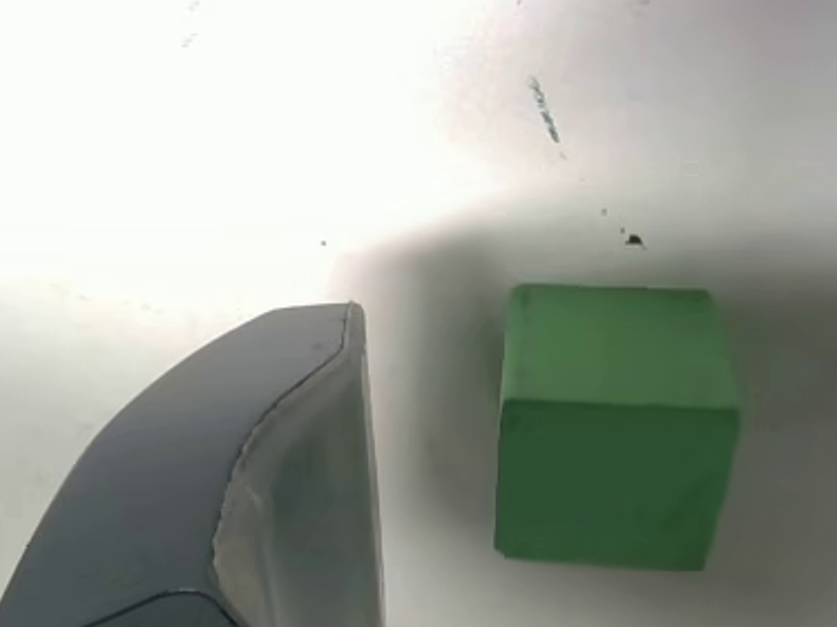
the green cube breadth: 40 mm
